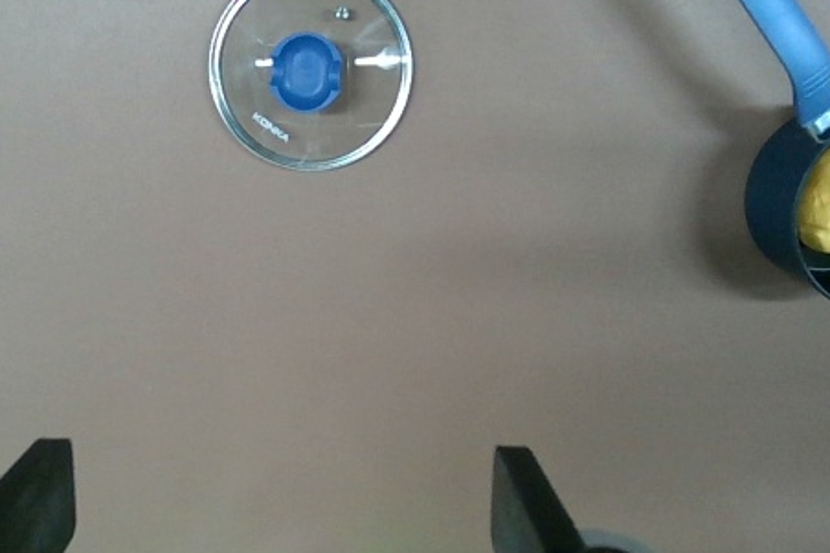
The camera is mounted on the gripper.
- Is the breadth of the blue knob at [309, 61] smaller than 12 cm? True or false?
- True.
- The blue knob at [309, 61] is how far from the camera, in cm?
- Looks like 54.7 cm.
